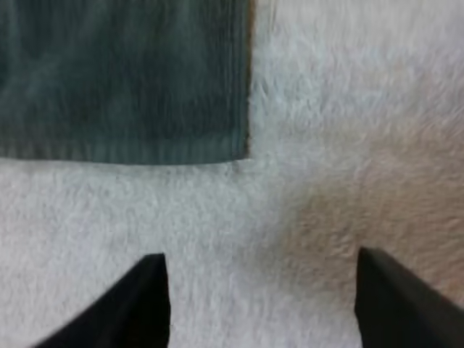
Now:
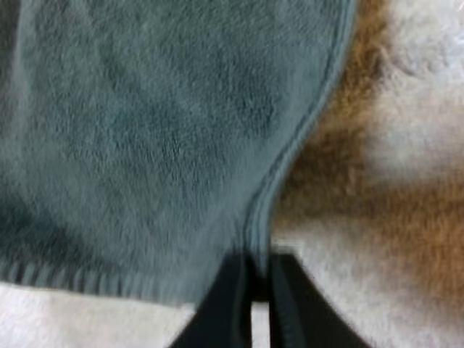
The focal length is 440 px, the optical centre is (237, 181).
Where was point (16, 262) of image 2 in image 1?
out of view
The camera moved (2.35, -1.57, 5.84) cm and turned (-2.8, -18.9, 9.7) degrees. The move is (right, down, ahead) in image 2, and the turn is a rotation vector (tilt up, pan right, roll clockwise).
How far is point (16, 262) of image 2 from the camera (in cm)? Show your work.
Same point in image 1: out of view, so can't triangulate
Estimated depth ≈ 18.0 cm
